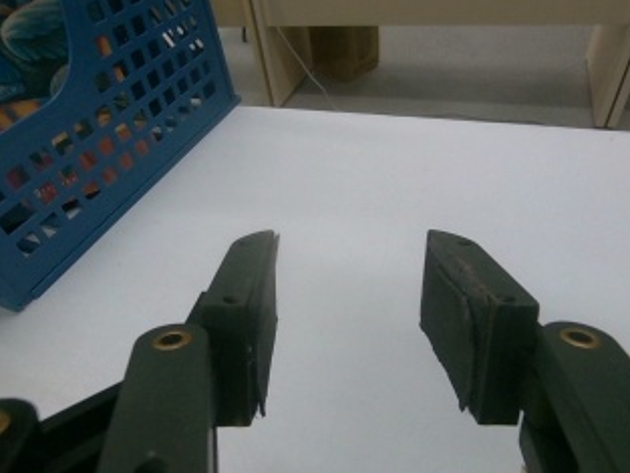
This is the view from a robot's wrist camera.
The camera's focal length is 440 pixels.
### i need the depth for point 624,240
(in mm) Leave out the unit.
241

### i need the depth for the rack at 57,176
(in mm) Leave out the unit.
263

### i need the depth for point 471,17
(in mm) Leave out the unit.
1341

